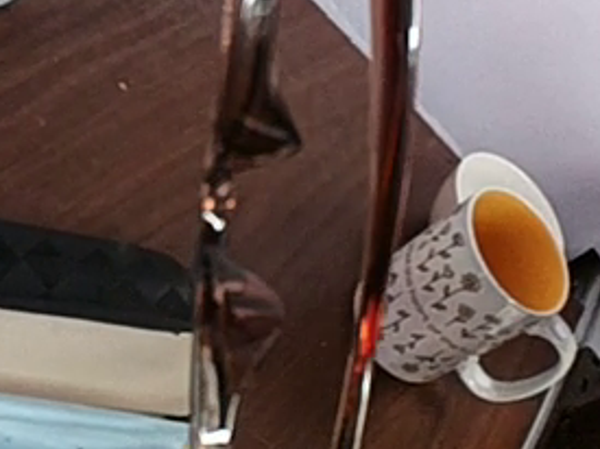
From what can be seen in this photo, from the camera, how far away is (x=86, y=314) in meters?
0.319

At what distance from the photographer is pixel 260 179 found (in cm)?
50.5

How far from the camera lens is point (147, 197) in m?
0.446

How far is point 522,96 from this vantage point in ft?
2.191

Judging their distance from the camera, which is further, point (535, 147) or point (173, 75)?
point (535, 147)

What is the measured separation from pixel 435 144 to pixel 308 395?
29.3 cm

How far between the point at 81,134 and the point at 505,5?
0.404 m

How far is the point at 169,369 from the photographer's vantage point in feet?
1.148

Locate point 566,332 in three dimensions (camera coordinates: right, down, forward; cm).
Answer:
(16.6, 6.8, 43.6)

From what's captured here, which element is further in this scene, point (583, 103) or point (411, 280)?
point (583, 103)

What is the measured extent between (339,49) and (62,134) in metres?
0.294

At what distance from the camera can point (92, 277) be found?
354 mm

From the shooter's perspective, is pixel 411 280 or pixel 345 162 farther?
pixel 345 162

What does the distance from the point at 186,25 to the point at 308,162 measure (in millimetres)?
141

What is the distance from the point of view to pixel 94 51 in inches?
18.91

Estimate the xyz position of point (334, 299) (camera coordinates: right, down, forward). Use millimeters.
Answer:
(24, 50, 490)

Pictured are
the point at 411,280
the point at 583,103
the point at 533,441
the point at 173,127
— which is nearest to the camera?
the point at 411,280

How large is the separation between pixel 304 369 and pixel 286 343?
20mm

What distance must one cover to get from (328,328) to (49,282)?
19.7cm

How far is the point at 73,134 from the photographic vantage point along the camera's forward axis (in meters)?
0.437

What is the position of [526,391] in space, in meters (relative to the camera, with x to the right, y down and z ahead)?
(0.151, 0.110, 0.465)

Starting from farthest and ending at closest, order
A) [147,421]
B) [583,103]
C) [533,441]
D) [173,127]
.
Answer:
[583,103] > [533,441] > [173,127] > [147,421]

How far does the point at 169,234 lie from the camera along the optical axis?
44.2cm
